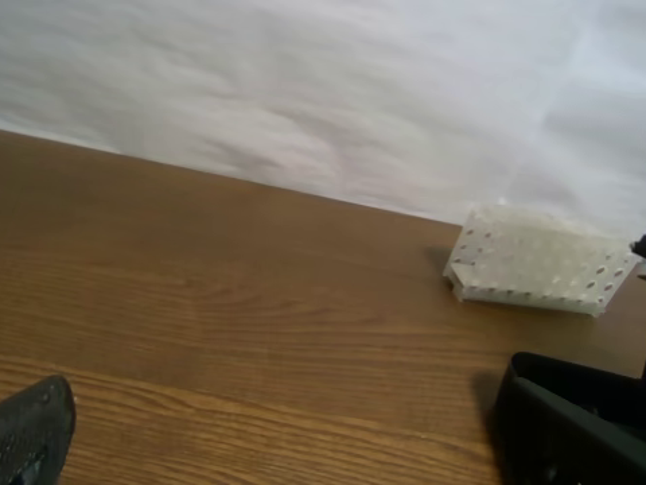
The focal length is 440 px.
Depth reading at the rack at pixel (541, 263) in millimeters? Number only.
476
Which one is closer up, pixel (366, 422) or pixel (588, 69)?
pixel (366, 422)
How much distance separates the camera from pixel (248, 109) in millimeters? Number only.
580
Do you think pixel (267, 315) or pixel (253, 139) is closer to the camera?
pixel (267, 315)
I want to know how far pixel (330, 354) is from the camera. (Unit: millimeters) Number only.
365
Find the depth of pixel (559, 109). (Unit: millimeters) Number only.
587
